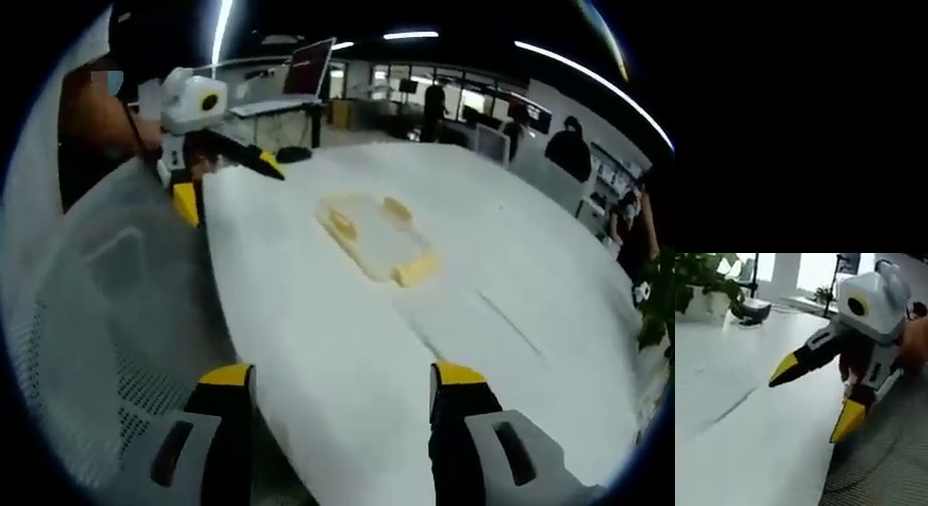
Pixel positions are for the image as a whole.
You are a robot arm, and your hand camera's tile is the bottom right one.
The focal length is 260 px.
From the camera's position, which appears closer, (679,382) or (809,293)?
(679,382)

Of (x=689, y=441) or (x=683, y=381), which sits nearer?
(x=689, y=441)

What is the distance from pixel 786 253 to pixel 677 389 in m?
5.586

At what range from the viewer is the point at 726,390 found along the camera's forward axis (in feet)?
1.289

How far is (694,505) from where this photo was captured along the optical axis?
0.183m

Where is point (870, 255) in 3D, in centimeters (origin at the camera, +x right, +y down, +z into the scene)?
(175.1, -266.4, 506.0)

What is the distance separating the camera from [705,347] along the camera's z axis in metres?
0.572

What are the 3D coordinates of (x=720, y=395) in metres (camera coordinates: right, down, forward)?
(-0.123, 0.024, 0.374)

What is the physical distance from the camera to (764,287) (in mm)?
5360

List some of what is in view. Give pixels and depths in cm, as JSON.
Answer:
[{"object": "white worktop", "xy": [720, 486], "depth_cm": 21.3}]

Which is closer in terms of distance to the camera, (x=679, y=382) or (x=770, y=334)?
(x=679, y=382)

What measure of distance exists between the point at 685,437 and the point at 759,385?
0.208m

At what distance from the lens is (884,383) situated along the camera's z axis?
278 millimetres

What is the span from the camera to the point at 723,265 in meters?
0.798

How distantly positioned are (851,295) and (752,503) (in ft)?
0.767

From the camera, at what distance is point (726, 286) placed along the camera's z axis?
2.580 feet

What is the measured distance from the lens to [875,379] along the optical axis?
0.279 meters

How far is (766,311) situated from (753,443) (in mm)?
832
